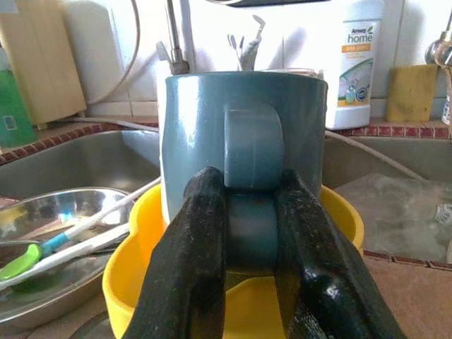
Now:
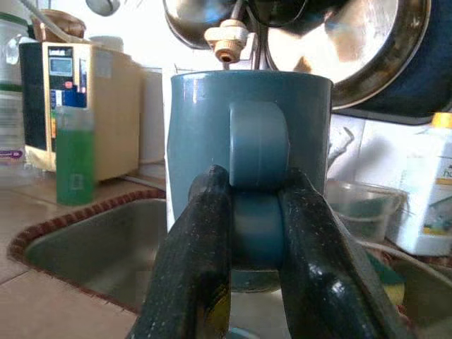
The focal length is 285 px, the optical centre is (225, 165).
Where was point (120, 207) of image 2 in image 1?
[65, 143]
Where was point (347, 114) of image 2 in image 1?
[263, 4]
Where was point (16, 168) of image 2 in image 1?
out of view
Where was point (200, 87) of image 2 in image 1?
moved
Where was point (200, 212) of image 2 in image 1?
on the gripper
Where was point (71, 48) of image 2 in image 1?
out of view
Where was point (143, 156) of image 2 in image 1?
[88, 97]
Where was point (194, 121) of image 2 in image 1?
moved
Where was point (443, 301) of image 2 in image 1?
[363, 166]
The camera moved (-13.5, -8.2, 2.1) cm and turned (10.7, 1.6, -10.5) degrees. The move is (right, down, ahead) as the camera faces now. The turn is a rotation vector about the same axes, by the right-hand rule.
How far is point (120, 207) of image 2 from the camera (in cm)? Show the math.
In image 1: (65, 143)
Lens distortion: small
Without the rotation = (65, 143) rotated by (-10.7, -1.6, 10.5) degrees = (57, 166)
Parallax in x = 57 - 120 = -63 px
Pixels from centre = 57 - 225 = -168 px
Depth = (focal length * move right - pixels from centre * move ahead) / parallax = (285 * (-13.5) - (-168) * 2.1) / (-63) = (-3847.5 - (-352.8)) / (-63) = -3494.7 / (-63) = 55.5 cm
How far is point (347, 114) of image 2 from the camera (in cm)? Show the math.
In image 1: (263, 4)
Lens distortion: small
Without the rotation = (263, 4) rotated by (-10.7, -1.6, 10.5) degrees = (274, 76)
Parallax in x = 274 - 347 = -73 px
Pixels from centre = 274 - 225 = 49 px
Depth = (focal length * move right - pixels from centre * move ahead) / parallax = (285 * (-13.5) - 49 * 2.1) / (-73) = (-3847.5 - 102.9) / (-73) = -3950.4 / (-73) = 54.1 cm
